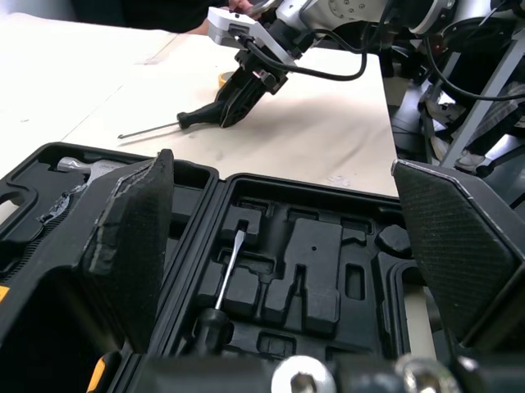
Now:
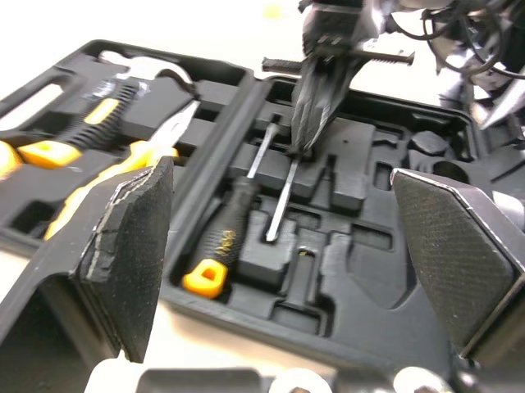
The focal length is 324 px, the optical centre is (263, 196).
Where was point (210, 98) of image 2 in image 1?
[173, 208]
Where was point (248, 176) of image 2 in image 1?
[216, 307]
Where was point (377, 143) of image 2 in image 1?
[346, 242]
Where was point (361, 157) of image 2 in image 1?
[331, 267]
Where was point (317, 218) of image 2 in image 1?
[290, 342]
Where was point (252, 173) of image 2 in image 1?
[220, 302]
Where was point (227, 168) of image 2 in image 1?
[193, 297]
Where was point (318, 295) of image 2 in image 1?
out of view
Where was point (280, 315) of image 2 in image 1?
out of view
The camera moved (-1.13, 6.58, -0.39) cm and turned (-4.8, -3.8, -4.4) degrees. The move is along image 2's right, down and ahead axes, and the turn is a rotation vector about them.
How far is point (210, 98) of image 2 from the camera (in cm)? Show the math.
Match in image 1: (173, 208)
Lens distortion: small
With the camera's turn undone = (173, 208) rotated by (4.8, 3.8, 4.4) degrees = (196, 175)
Parallax in y = 175 - 98 = 77 px
Pixels from centre = 175 - 196 = -21 px
Depth = (focal length * move down - pixels from centre * move ahead) / parallax = (324 * 6.58 - (-21) * (-0.39)) / 77 = (2131.92 - 8.19) / 77 = 2123.73 / 77 = 27.6 cm
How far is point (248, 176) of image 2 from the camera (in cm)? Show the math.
Match in image 1: (216, 307)
Lens distortion: small
With the camera's turn undone = (216, 307) rotated by (4.8, 3.8, 4.4) degrees = (232, 274)
Parallax in y = 274 - 176 = 98 px
Pixels from centre = 274 - 196 = 78 px
Depth = (focal length * move down - pixels from centre * move ahead) / parallax = (324 * 6.58 - 78 * (-0.39)) / 98 = (2131.92 - (-30.42)) / 98 = 2162.34 / 98 = 22.1 cm
